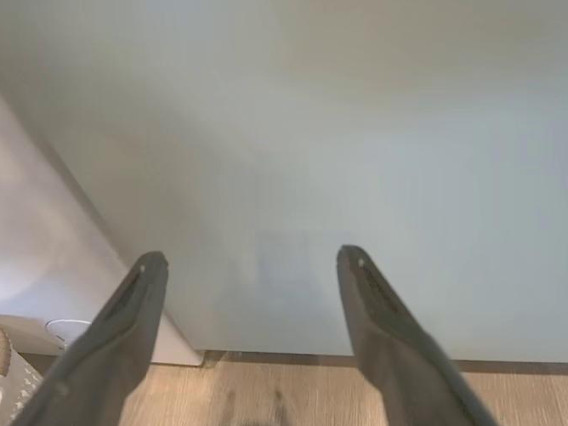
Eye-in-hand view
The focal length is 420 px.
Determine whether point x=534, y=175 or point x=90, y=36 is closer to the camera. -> point x=90, y=36
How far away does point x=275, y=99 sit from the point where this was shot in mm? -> 197 mm
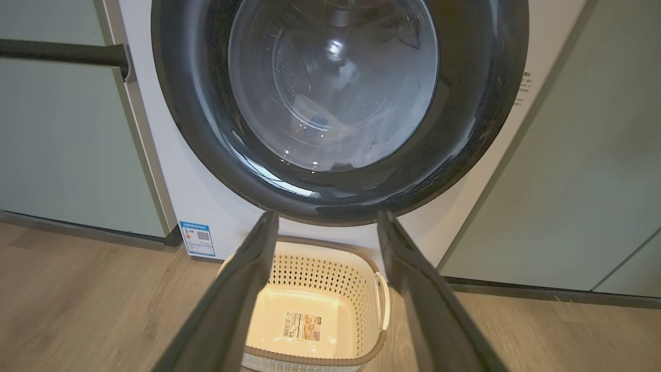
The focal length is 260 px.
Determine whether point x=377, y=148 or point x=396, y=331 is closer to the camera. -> point x=377, y=148
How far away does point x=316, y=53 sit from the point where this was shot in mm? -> 352 mm
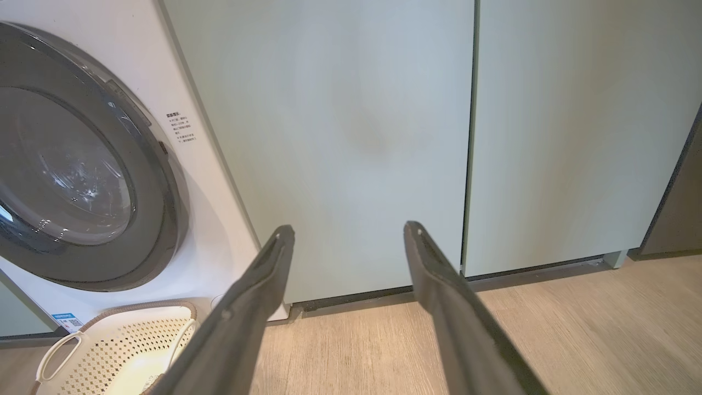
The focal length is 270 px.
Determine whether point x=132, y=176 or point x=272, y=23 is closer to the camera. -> point x=272, y=23
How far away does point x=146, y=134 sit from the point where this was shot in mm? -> 373 mm
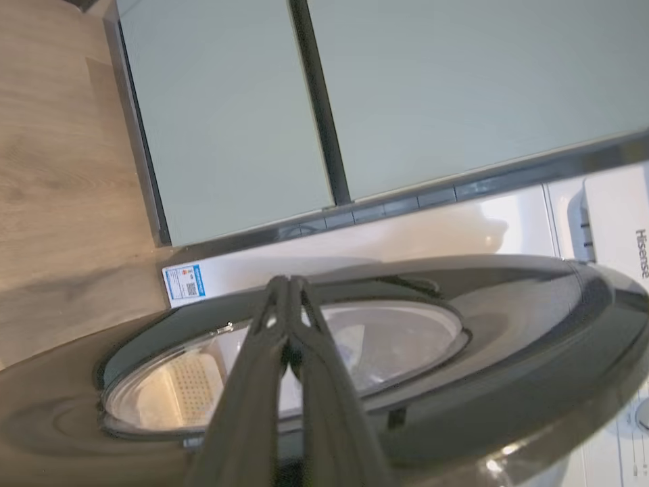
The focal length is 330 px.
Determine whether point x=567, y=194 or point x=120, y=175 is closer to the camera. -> point x=567, y=194
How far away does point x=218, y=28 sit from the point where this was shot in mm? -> 529 mm
